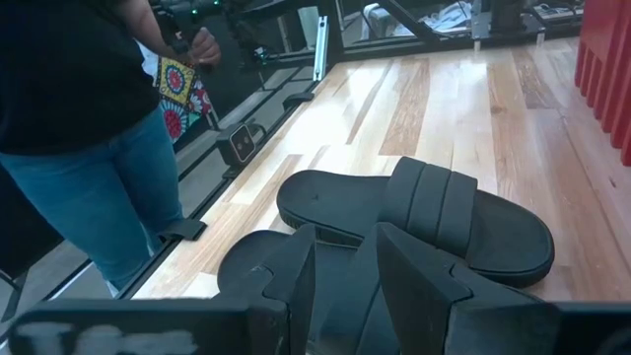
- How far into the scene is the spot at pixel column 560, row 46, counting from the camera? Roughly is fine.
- roughly 0.57 m
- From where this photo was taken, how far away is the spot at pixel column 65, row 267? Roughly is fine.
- roughly 1.72 m
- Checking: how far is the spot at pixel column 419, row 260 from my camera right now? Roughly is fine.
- roughly 0.08 m
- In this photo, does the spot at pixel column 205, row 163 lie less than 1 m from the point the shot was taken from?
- no
